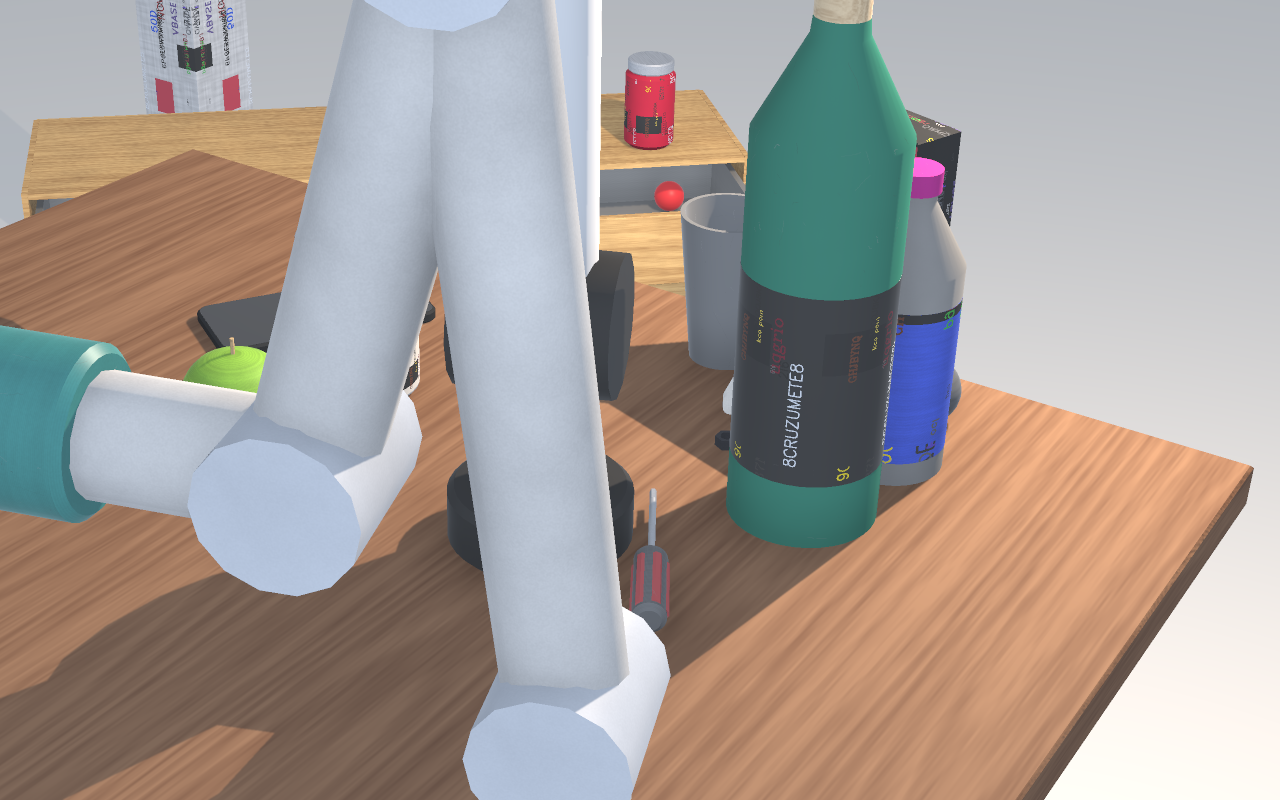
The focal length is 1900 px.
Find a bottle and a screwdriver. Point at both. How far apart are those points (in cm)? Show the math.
Bottle: at (819, 288), depth ≈ 99.2 cm
Screwdriver: at (651, 577), depth ≈ 100.4 cm
Gap across the image ≈ 17.6 cm
Depth gap = 100.4 − 99.2 = 1.2 cm
Straight-line distance = √(gap across the image² + depth gap²) = √(17.6² + 1.2²) = 17.6 cm
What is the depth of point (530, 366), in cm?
53.7
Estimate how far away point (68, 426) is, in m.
0.58
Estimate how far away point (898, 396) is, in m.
1.10
